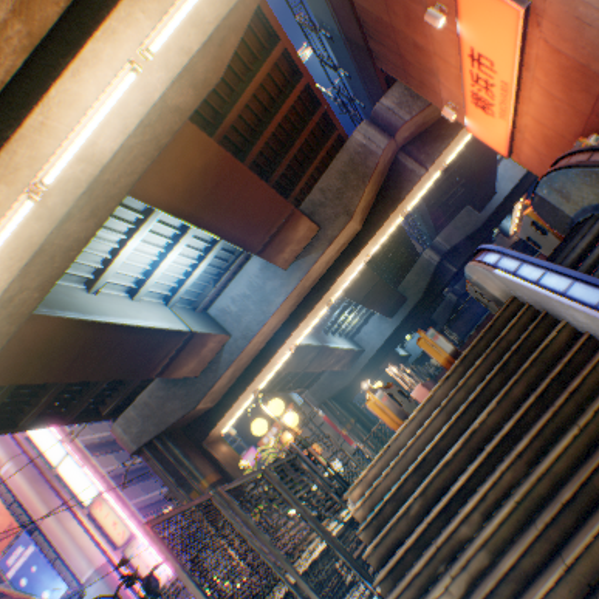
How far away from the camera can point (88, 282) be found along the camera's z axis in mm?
14825

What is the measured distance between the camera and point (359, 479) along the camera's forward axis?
7.58m

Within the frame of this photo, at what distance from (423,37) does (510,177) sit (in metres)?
28.8

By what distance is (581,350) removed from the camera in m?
5.41

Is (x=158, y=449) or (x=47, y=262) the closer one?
(x=47, y=262)

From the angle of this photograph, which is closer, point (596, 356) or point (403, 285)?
point (596, 356)

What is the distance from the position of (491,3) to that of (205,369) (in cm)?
1573

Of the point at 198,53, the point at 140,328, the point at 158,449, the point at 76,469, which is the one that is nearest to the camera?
the point at 198,53

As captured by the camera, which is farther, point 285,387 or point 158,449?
point 285,387

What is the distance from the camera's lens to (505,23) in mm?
8935

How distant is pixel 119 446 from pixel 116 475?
384cm

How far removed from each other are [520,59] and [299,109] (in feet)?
27.4

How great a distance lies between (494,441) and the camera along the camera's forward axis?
5.63m

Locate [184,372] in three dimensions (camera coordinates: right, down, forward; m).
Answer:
(-4.05, 2.69, 19.28)

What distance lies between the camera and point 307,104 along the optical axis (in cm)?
1647

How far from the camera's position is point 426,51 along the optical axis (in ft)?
42.4

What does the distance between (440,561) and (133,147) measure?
8347 millimetres

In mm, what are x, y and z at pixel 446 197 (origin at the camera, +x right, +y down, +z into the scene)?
(10578, -7255, 33871)

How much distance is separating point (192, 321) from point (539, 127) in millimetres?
12869

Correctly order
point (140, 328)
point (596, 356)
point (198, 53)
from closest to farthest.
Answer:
point (596, 356) → point (198, 53) → point (140, 328)

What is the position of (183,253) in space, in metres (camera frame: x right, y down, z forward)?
(-3.66, -1.54, 17.09)

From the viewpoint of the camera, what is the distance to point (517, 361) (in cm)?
630

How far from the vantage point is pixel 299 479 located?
7761 millimetres
